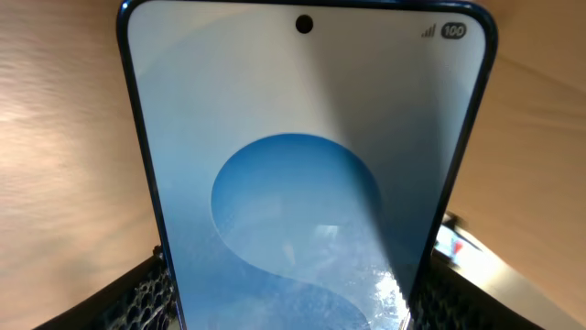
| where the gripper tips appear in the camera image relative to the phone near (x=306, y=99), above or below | below |
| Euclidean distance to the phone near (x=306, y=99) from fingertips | 6 cm |
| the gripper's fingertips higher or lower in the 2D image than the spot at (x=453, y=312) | higher |
